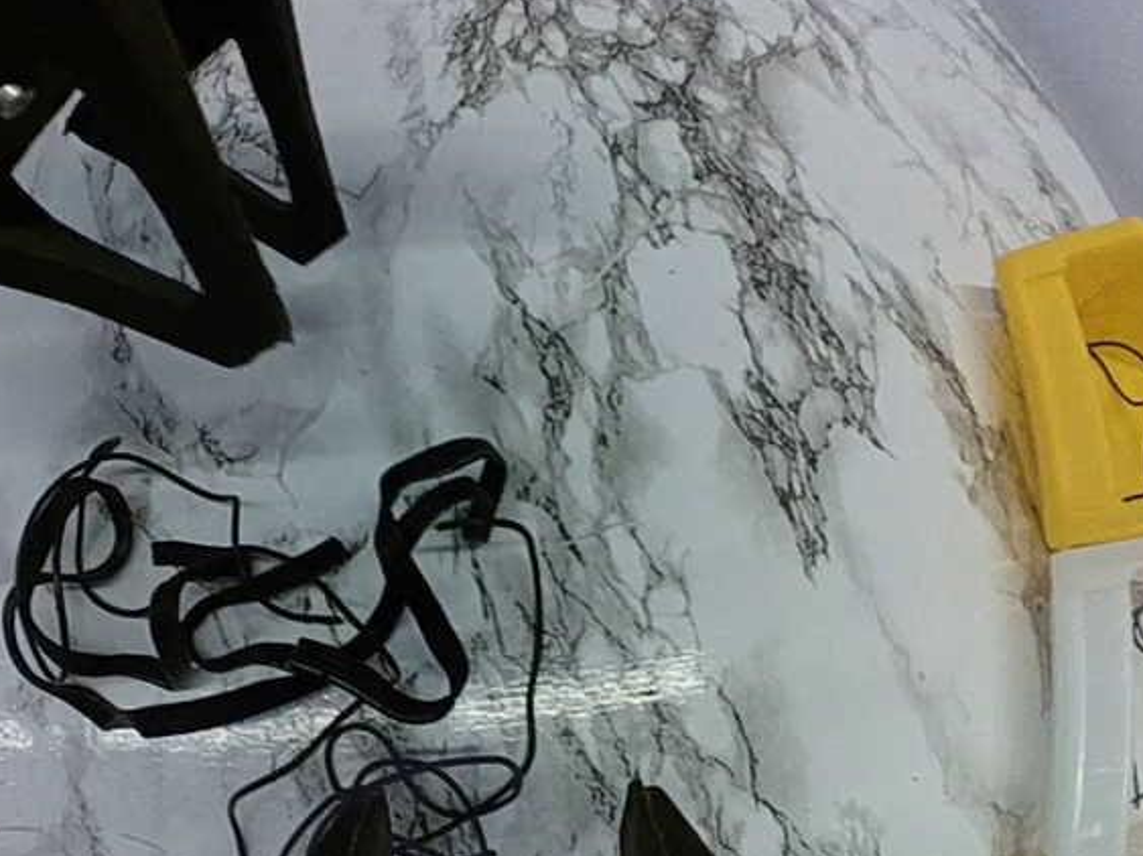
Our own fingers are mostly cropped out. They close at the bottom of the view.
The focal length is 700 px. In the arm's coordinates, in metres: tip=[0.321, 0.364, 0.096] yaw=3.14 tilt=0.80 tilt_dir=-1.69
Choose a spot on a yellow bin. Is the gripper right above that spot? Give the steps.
Yellow bin: pixel (1085, 295)
Spot straight below the gripper: (468, 776)
Offset right in the image ≈ 0.252 m
Offset up in the image ≈ 0.156 m
Image right, in the arm's axes = (cos(yaw), sin(yaw)) = (cos(3.14), sin(3.14)) = (-1.000, 0.002)
Image up, in the arm's axes = (-sin(yaw), cos(yaw)) = (-0.002, -1.000)
Move = offset right × image right + offset up × image up = 0.252 × (-1.000, 0.002) + 0.156 × (-0.002, -1.000) = (-0.252, -0.155) m
New position = tip + move = (0.321, 0.364) + (-0.252, -0.155) = (0.069, 0.209) m
Distance to move = √((-0.252)² + (-0.155)²) = 0.296 m
Lined up (within 0.02 m)? 0.296 ≥ 0.02, so no
